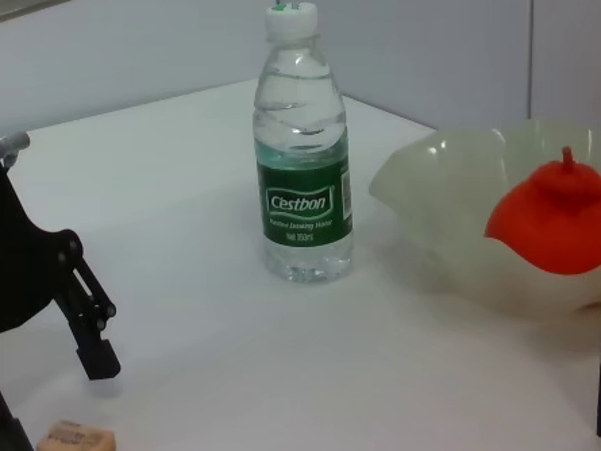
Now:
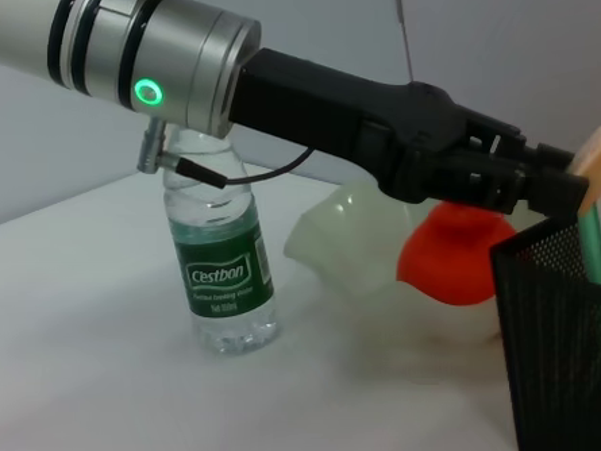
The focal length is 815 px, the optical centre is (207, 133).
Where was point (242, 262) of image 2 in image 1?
[325, 194]
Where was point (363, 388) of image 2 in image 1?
[435, 340]
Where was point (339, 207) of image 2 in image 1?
[432, 150]
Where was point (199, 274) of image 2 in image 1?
[278, 200]
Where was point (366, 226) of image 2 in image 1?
[459, 175]
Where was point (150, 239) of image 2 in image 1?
[229, 156]
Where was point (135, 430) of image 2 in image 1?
[196, 343]
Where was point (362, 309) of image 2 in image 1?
[445, 261]
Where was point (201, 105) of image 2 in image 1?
moved
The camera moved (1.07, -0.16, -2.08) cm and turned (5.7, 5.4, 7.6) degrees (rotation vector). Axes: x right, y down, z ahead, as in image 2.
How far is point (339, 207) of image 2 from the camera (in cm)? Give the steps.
Match in image 1: (432, 150)
Lens distortion: small
Corrected for the turn = (432, 150) rotated by (-5.7, -5.4, -7.6) degrees = (358, 206)
Shift in x = 358 - 339 = 19 px
Pixels from centre = 358 - 207 = 151 px
Depth = (focal length * move right - pixels from centre * move ahead) / shift = (815 * 1.07 - 151 * (-2.08)) / 19 = (872.05 - (-314.08)) / 19 = 1186.13 / 19 = 62.4 cm
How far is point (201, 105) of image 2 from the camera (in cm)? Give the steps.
Match in image 1: it moved, so can't triangulate
Estimated depth: about 39.7 cm
